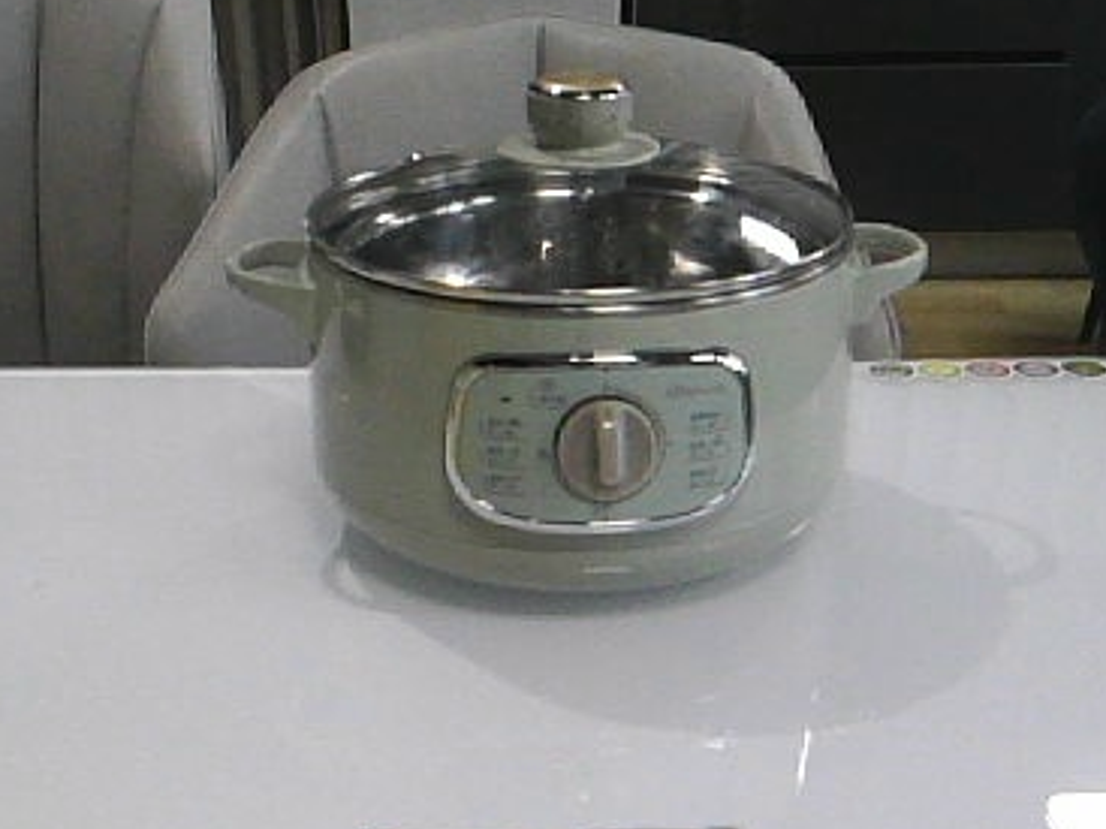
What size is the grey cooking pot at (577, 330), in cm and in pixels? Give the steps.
True size: about 25.1 cm
Edge pixels: (308, 219), (832, 477)
Size in the image = sqrt((832 - 308)^2 + (477 - 219)^2) = 584 px
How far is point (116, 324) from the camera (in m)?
1.461
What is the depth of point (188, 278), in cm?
94.0
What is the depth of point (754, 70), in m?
0.996
